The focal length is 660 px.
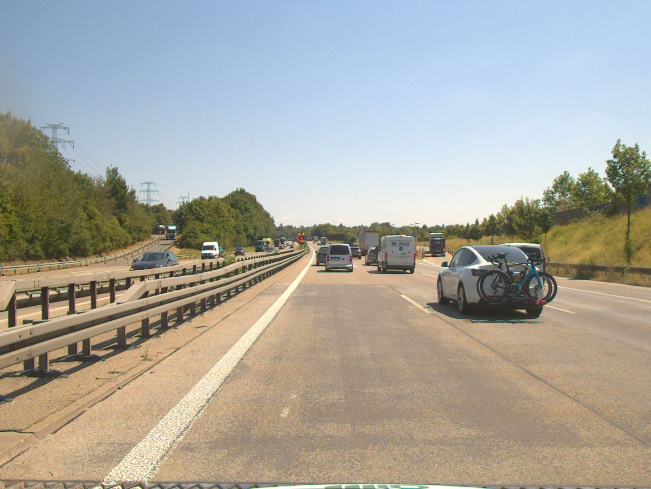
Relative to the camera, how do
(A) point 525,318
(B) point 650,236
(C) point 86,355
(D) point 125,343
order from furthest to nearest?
(B) point 650,236, (A) point 525,318, (D) point 125,343, (C) point 86,355

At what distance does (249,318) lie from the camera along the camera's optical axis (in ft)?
47.0

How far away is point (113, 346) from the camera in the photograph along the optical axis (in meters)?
10.00

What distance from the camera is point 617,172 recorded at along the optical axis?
125 feet

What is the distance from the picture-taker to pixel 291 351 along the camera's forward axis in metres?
9.57

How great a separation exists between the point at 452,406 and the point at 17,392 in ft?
14.1

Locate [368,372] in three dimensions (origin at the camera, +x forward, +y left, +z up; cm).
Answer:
(799, -52, -148)

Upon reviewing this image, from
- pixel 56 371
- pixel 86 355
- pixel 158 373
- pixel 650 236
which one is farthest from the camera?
pixel 650 236

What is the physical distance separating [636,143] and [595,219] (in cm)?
2098

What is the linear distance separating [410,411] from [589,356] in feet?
14.2

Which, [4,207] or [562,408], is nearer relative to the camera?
[562,408]

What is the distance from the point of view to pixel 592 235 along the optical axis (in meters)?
51.7

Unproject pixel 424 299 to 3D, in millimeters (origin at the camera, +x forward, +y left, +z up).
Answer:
(19352, -2938, -1542)

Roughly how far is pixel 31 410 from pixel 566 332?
30.2ft

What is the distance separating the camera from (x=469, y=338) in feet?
36.6

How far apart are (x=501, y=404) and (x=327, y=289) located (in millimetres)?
17720

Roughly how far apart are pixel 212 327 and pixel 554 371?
6942mm

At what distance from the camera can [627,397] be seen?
21.9 feet

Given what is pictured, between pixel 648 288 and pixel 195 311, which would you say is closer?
pixel 195 311

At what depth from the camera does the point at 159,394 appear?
22.7ft

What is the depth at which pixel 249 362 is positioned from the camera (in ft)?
28.6

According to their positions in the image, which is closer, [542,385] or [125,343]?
[542,385]

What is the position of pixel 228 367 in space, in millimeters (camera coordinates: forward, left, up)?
(8352, 1230, -1482)
